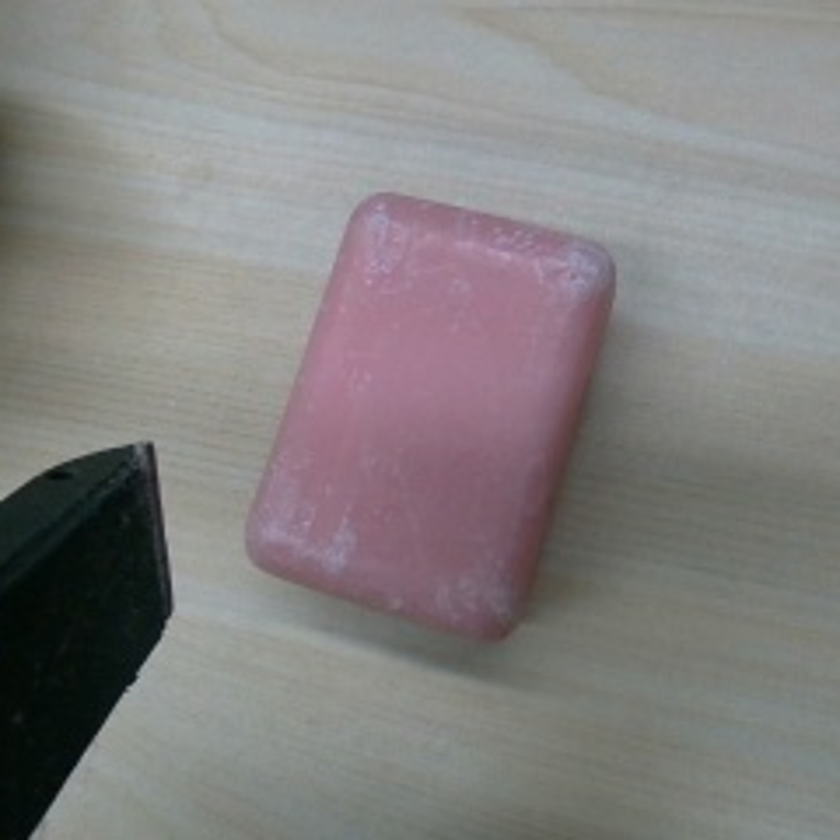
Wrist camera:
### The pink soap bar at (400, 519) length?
7.3 centimetres

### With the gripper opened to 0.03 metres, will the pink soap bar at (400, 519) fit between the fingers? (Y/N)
N

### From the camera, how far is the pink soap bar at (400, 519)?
13.3 centimetres

